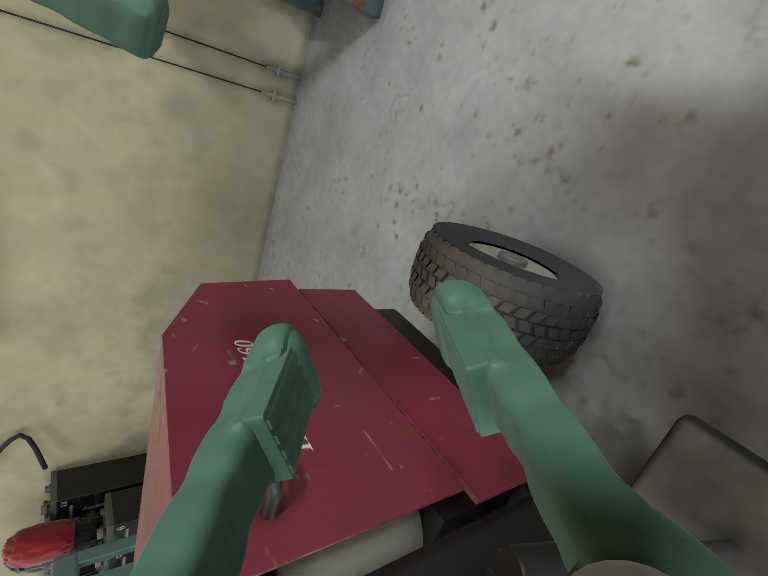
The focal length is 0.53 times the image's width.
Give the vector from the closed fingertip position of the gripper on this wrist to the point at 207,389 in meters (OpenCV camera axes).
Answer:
(-0.198, 0.098, 0.345)

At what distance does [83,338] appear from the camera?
187.0 centimetres

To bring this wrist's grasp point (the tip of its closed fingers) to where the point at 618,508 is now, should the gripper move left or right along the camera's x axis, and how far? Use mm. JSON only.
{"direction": "right", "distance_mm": 37}

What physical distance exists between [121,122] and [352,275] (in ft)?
3.45

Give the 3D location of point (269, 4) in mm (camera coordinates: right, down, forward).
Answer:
(-452, -1119, 1659)

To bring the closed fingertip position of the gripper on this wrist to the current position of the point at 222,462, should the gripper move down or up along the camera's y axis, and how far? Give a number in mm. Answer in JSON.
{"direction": "down", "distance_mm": 20}

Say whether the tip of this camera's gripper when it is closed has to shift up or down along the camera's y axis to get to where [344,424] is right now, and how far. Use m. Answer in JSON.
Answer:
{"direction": "down", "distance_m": 0.143}

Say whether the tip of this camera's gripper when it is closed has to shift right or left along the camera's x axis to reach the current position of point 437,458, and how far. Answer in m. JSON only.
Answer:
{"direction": "right", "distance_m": 0.066}

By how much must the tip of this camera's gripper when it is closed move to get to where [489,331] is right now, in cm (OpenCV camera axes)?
(3.0, -0.7, -2.9)

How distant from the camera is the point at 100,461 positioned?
86.87 inches

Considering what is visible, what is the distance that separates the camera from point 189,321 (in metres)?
0.59

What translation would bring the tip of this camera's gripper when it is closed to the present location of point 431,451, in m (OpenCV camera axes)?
(0.060, 0.176, 0.364)

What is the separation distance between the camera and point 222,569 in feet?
0.26

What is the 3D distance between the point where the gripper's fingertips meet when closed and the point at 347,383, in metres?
0.45

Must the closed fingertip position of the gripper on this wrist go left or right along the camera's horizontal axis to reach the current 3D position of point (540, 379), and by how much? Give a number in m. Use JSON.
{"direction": "right", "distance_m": 0.036}

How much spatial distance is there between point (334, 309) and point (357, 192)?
0.80 m

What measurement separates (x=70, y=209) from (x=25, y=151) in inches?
9.24

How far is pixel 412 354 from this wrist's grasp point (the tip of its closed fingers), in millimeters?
587

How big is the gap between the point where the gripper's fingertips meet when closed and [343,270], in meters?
1.42

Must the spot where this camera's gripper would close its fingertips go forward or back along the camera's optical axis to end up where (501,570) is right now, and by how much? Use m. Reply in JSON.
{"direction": "forward", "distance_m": 0.166}
